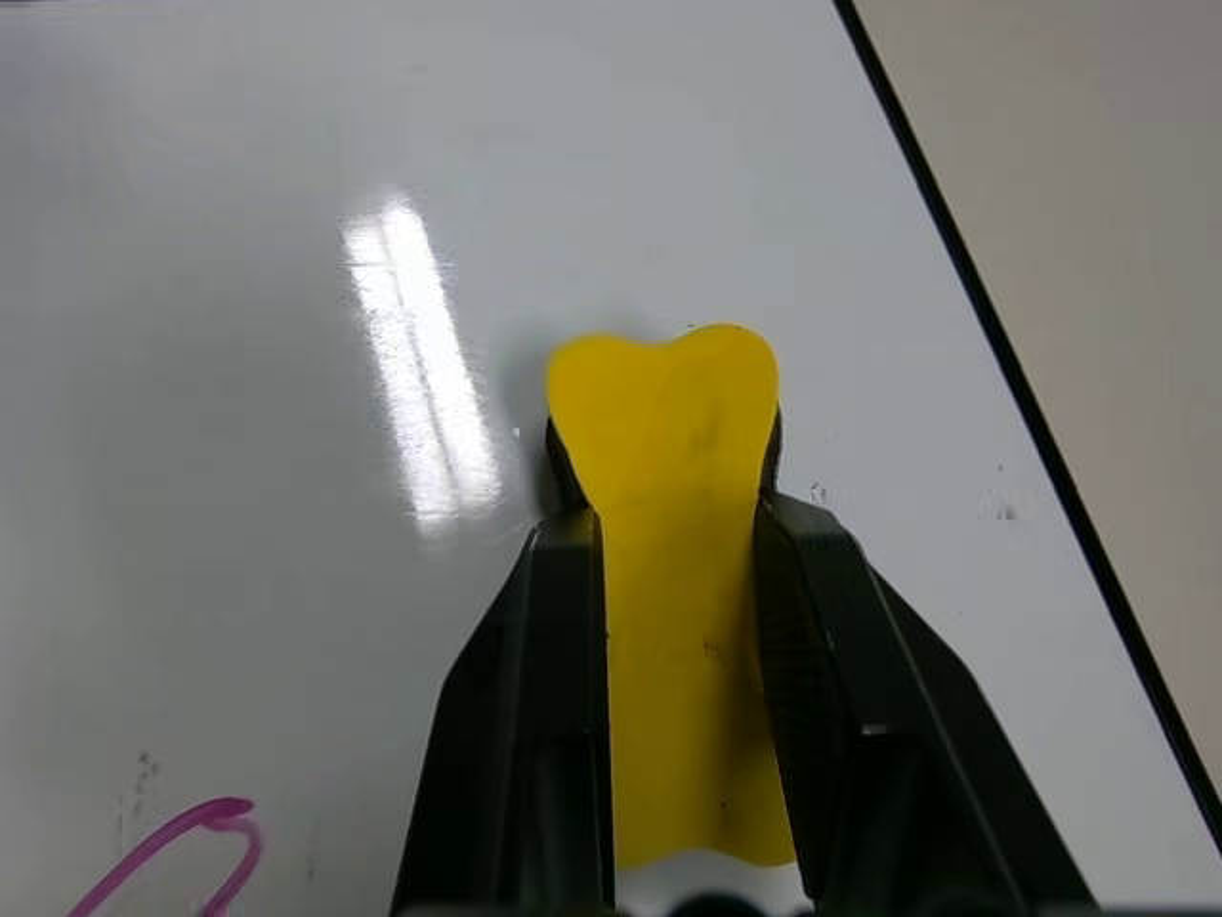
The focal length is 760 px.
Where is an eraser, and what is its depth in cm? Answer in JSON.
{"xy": [673, 554], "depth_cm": 9.5}
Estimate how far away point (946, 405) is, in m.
0.124
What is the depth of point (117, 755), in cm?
9.5
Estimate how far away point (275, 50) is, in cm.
11.9
